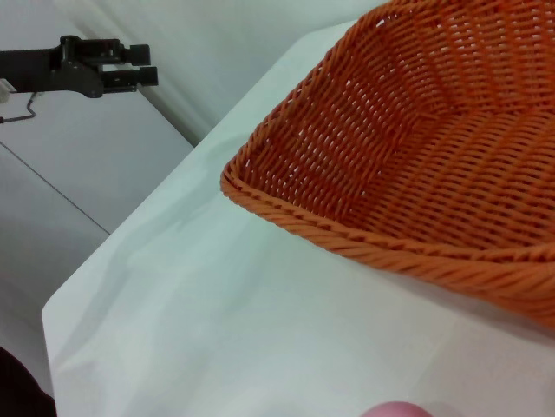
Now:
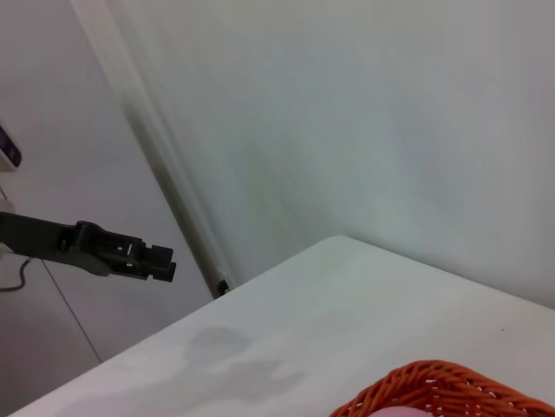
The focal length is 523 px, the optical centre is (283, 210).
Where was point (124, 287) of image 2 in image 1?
[137, 186]
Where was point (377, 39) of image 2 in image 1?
out of view
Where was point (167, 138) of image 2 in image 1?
[122, 30]
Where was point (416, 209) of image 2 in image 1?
out of view
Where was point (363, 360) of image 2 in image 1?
hidden
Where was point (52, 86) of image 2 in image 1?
out of view
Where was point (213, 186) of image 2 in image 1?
[180, 56]
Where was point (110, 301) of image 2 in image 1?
[130, 203]
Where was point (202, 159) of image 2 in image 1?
[160, 32]
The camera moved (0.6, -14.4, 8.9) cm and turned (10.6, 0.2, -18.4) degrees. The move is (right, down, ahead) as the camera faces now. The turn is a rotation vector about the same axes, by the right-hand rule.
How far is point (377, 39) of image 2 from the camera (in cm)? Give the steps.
In image 1: out of view, so can't triangulate
Depth by eye ≈ 53.0 cm
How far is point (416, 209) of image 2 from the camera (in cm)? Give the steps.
In image 1: out of view, so can't triangulate
Depth by eye ≈ 60.7 cm
